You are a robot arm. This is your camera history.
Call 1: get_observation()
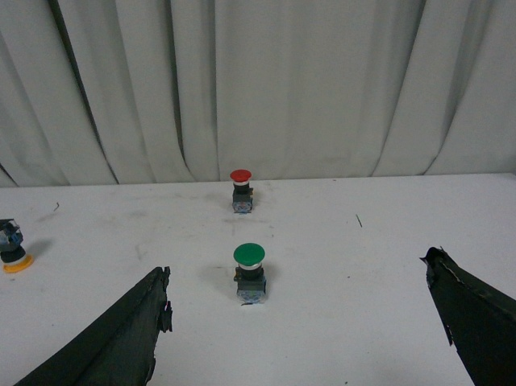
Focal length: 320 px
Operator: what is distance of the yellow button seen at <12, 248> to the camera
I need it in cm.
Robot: ~46.3 centimeters
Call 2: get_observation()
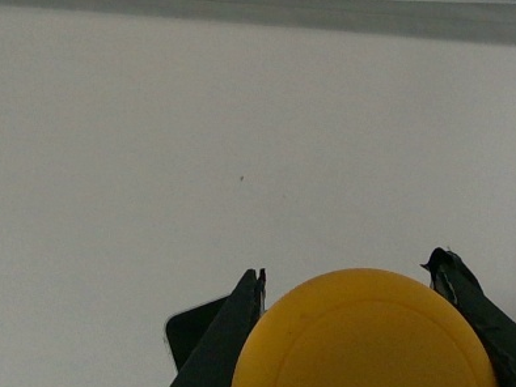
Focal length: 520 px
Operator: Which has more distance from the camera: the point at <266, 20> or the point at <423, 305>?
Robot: the point at <266, 20>
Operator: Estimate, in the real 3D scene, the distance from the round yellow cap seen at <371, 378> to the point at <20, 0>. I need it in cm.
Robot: ~94.1 centimeters
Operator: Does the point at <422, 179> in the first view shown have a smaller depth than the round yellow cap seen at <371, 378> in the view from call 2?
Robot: no
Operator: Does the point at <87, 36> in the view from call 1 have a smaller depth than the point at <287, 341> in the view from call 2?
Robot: no
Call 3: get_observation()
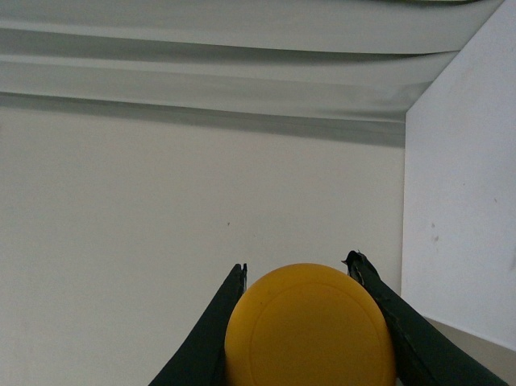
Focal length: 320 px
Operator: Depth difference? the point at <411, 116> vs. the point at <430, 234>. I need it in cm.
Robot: ~13.4 centimeters
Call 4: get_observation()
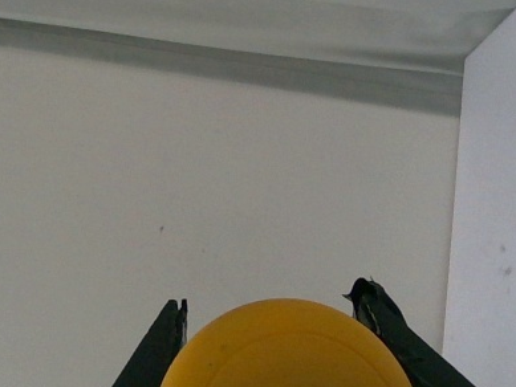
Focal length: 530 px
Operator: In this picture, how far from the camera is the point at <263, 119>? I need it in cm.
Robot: ~81.8 centimeters
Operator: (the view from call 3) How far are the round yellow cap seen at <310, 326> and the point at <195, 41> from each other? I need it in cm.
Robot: ~55.2 centimeters
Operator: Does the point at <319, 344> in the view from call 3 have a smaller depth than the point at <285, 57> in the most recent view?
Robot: yes
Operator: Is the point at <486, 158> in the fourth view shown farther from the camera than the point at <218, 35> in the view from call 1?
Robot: yes
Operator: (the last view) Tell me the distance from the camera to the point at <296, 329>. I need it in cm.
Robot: ~7.4 centimeters
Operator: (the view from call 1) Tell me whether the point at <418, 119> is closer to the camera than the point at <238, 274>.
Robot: no
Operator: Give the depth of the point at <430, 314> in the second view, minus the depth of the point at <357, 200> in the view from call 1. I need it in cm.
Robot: -55.2 centimeters
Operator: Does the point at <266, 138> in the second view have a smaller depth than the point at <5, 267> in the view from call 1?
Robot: no
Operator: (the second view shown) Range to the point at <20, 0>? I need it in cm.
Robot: ~84.9 centimeters
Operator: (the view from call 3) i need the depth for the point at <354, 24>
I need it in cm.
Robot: ~47.5 centimeters
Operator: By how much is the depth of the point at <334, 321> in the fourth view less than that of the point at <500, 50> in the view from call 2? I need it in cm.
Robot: 68.9 centimeters
